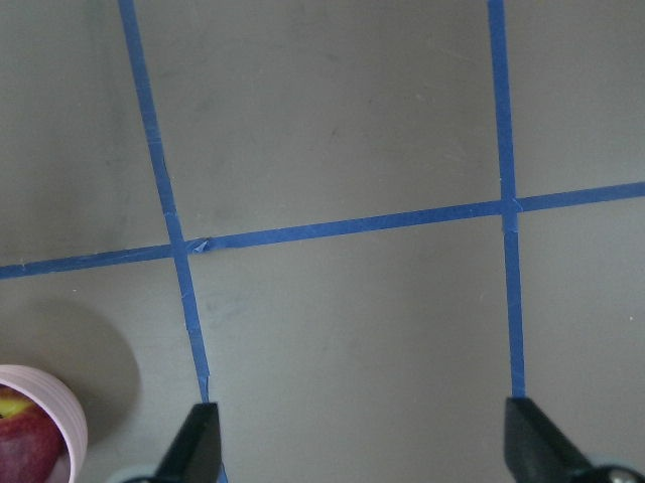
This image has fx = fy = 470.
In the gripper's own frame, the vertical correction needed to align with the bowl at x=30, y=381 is 2.2 in down.
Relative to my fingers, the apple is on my left.
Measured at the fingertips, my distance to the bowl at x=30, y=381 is 10.8 in.
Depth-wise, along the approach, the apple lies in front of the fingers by 5.8 in.
